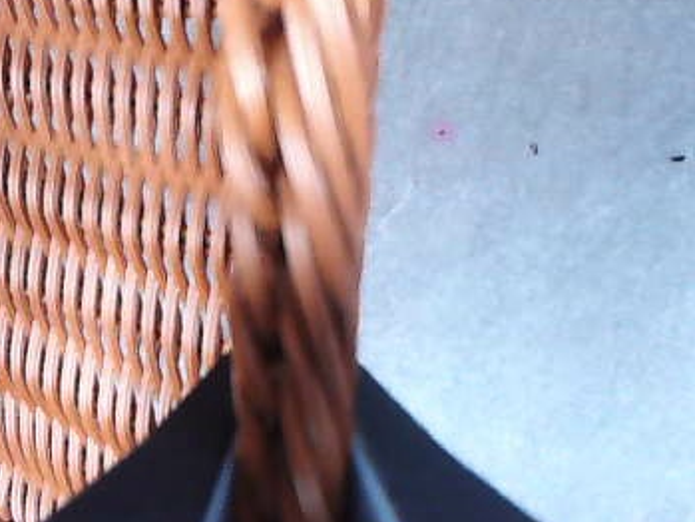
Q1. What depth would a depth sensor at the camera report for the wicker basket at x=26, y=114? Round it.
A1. about 8 inches

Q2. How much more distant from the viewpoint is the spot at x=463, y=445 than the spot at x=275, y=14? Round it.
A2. about 12 inches

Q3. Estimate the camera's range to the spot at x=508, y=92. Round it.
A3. about 15 inches

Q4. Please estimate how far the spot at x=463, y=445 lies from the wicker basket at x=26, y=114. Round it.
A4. about 9 inches

